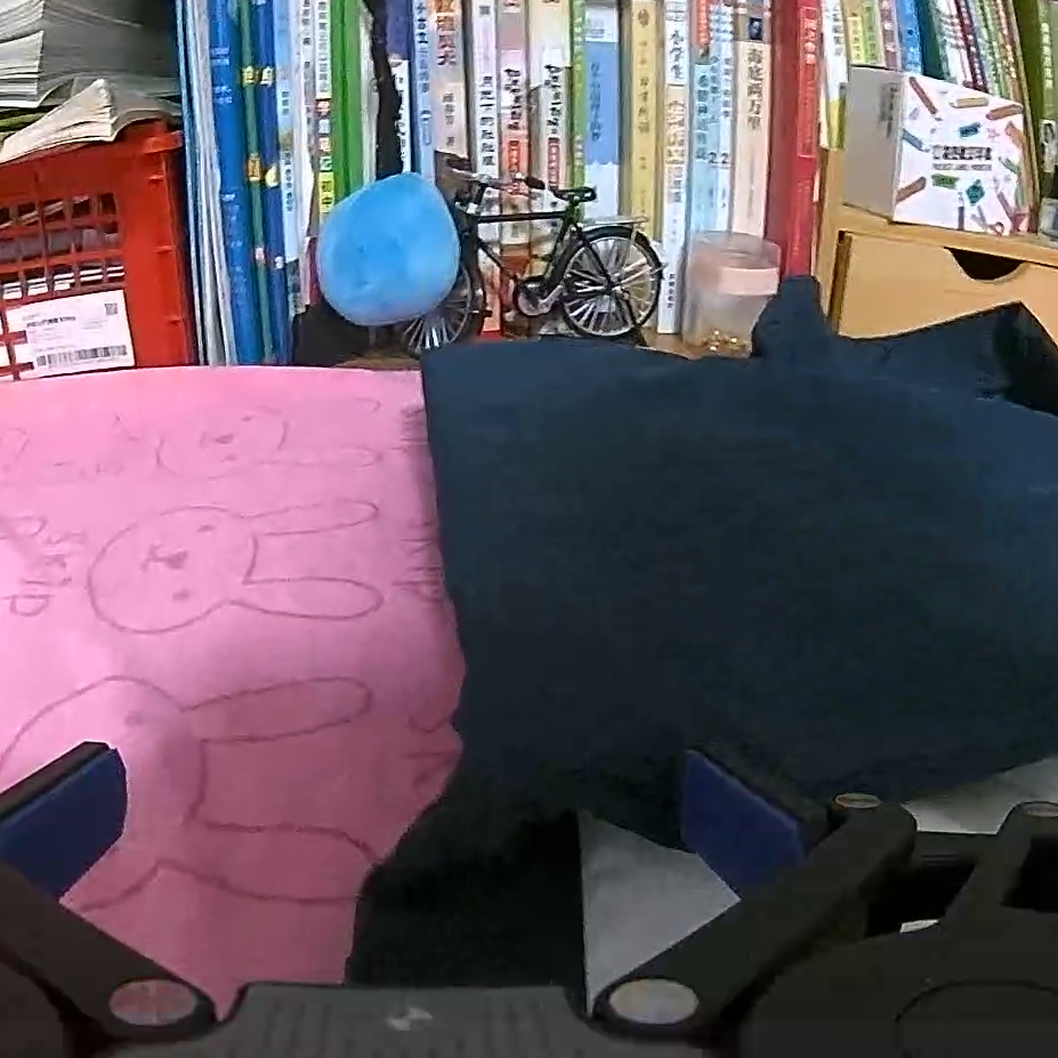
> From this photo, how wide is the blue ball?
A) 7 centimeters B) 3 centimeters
A) 7 centimeters
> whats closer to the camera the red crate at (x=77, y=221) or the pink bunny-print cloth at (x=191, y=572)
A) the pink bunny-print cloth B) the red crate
A) the pink bunny-print cloth
